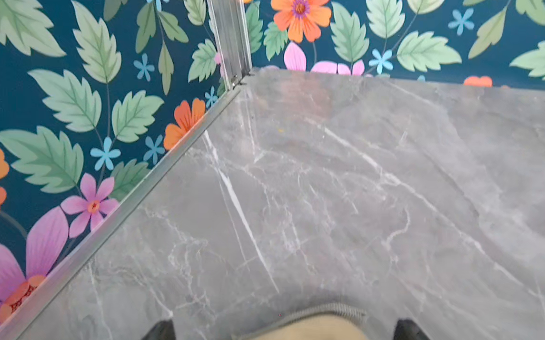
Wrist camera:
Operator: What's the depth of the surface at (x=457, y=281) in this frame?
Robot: 19.9 cm
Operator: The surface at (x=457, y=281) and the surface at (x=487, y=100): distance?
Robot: 23.7 cm
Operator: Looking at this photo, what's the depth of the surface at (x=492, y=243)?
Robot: 21.5 cm
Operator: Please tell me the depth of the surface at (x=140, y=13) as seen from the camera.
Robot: 35.6 cm
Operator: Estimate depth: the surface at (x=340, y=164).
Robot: 29.5 cm
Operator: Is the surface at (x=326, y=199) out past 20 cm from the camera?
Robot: Yes
